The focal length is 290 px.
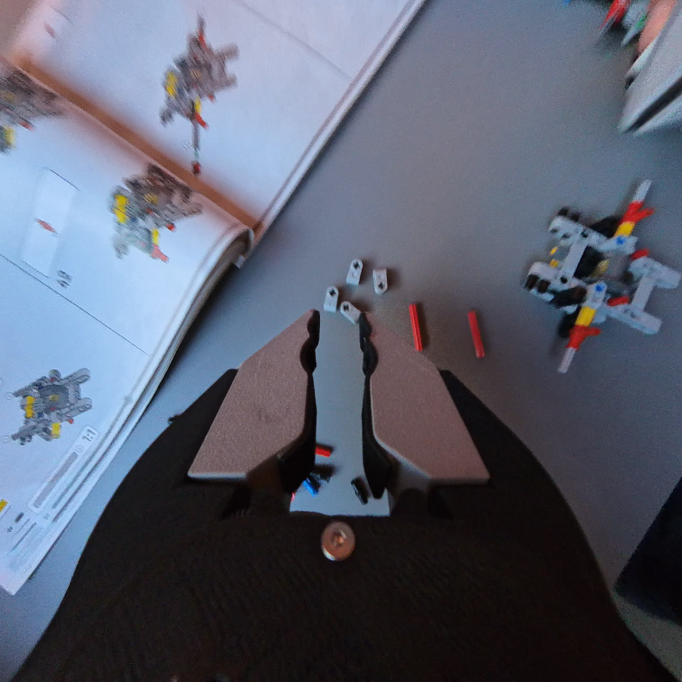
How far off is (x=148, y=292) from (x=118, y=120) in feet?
0.386

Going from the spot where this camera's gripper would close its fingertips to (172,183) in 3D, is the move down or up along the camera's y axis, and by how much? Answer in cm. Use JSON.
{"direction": "up", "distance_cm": 7.1}

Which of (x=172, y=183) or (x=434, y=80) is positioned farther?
(x=434, y=80)

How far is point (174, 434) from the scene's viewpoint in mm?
73

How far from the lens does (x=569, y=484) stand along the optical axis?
197 mm

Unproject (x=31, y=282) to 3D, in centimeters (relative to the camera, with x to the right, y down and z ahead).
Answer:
(-18.1, -3.4, 16.7)

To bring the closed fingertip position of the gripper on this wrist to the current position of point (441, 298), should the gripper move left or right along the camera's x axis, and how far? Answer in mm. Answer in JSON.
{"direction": "right", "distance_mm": 68}

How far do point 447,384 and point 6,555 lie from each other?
0.290 m

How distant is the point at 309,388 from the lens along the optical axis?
0.088 metres

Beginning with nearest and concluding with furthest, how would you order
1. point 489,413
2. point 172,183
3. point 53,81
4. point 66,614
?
point 66,614, point 489,413, point 172,183, point 53,81

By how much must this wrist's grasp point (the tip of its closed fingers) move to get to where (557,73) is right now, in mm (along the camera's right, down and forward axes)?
(147, -166, 42)

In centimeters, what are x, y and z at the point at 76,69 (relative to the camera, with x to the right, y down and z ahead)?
(-16.5, -16.9, 17.8)

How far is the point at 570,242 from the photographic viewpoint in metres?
0.186

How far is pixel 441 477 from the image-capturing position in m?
0.064

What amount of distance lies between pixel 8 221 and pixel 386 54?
0.246m

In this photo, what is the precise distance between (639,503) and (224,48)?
1.346ft

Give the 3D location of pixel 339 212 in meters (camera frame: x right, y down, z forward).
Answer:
(-0.001, -0.086, 0.191)

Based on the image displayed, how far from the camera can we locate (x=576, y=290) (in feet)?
0.564

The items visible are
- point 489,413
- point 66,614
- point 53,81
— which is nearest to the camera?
point 66,614

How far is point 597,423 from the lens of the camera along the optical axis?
19.8cm

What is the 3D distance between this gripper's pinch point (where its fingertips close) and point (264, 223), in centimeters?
8.5

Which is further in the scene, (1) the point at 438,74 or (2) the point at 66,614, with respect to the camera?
(1) the point at 438,74

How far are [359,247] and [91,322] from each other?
0.170 m

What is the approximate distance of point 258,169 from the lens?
0.184m

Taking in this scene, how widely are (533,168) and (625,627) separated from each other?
0.238 m

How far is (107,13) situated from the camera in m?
0.179

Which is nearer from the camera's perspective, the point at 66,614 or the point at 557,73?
the point at 66,614
